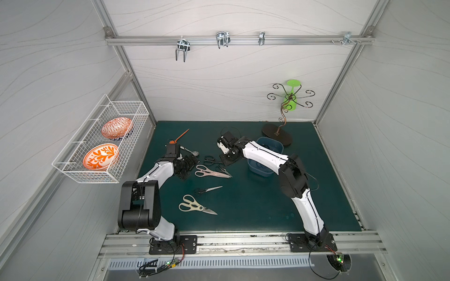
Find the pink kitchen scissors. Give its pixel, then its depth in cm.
(202, 171), 98.4 cm
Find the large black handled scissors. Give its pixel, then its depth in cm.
(211, 160), 102.9 cm
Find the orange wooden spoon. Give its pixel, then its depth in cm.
(182, 134), 116.2 cm
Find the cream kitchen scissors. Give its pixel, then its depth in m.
(191, 203), 0.863 m
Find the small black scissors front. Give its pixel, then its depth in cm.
(198, 192), 90.5 cm
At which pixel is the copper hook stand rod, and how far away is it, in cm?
(290, 98), 91.6 cm
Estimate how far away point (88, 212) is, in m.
0.680
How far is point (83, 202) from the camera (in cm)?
65.7
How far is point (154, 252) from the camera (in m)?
0.731
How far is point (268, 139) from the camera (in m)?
1.065
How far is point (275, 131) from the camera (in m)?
1.146
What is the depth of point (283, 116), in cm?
102.4
